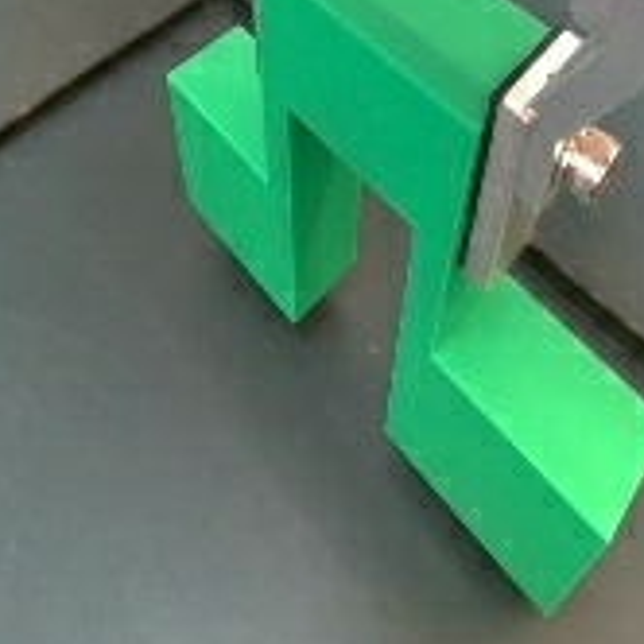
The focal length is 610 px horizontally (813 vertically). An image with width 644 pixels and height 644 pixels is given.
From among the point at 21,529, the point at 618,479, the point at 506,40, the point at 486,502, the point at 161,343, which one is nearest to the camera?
the point at 506,40

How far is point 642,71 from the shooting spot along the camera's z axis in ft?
0.305

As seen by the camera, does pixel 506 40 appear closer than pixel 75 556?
Yes

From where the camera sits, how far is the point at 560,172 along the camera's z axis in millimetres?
114

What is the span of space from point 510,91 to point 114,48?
0.232 metres

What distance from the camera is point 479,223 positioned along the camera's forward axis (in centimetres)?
12.8

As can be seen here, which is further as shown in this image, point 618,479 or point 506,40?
point 618,479

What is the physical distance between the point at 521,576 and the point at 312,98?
11.4 cm

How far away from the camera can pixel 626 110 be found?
0.209 metres

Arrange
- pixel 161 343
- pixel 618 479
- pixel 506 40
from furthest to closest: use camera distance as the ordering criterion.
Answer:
pixel 161 343 → pixel 618 479 → pixel 506 40

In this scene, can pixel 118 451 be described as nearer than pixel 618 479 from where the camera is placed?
No

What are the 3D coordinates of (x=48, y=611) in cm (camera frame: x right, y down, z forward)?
(-7.9, 6.3, 18.3)

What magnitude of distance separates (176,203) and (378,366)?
100 millimetres

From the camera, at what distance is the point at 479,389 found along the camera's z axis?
0.155m

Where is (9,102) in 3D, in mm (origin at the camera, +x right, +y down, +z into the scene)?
(-137, -72, 265)

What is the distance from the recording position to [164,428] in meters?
0.208

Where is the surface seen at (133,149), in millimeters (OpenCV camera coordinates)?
(-83, -57, 267)

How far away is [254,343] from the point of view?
0.729 ft

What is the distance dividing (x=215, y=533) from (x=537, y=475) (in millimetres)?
98

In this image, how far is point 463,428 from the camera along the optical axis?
16.3cm

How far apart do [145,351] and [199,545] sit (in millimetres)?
59

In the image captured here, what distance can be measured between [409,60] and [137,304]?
14.4 centimetres

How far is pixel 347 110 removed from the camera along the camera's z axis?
0.140m
